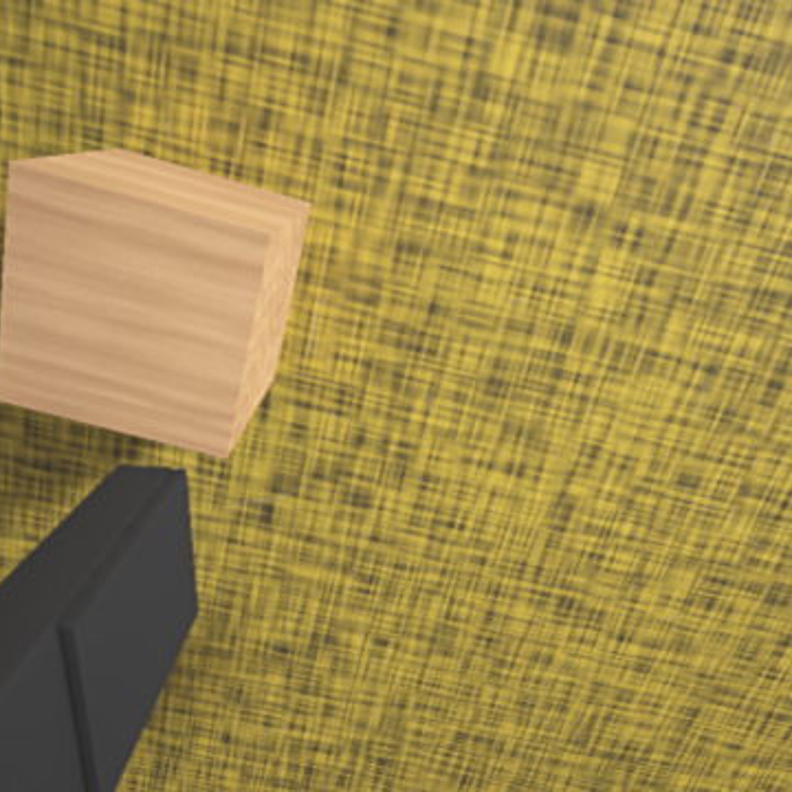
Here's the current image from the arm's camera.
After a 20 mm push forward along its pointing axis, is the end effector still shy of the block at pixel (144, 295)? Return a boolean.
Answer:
true
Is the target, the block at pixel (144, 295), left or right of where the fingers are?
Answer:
left
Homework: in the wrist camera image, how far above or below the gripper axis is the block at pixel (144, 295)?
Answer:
28 mm up
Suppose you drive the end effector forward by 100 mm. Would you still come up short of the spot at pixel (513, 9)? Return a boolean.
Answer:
false
